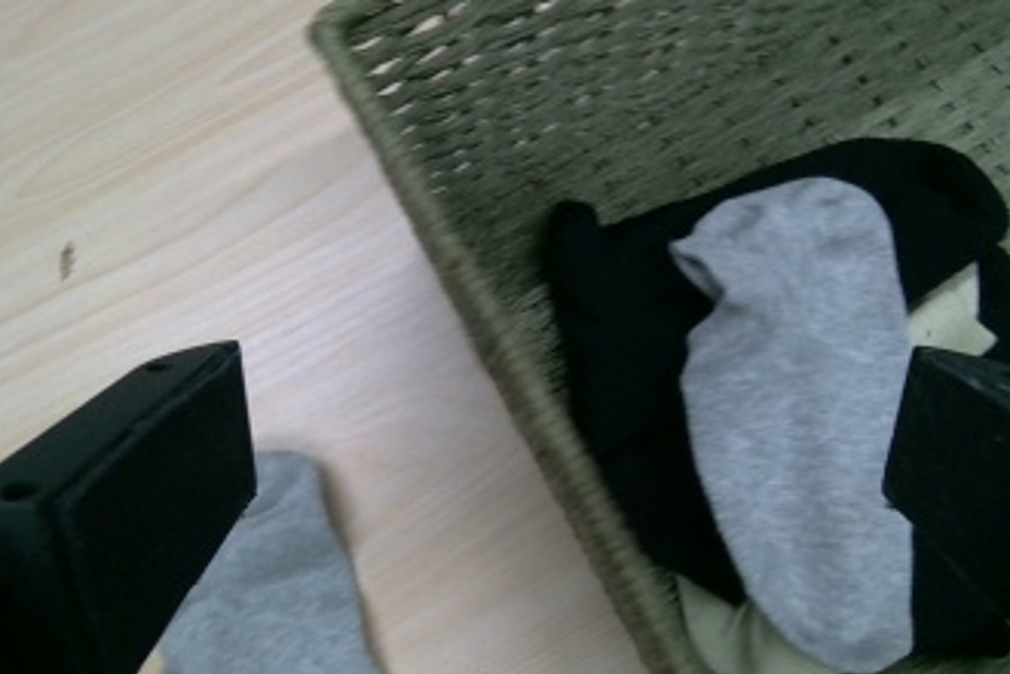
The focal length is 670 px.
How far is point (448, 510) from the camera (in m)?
0.246
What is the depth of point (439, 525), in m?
0.245
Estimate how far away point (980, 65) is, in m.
0.264
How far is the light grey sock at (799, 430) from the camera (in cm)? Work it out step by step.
Physical size ≈ 14.5 cm
Edge pixels: (783, 184), (815, 657)
Size in the image = sqrt((815 - 783)^2 + (657 - 184)^2) = 474 px
Distance from the camera = focal length * physical size / size in the image = 670 * 14.5 / 474 = 20.5 cm
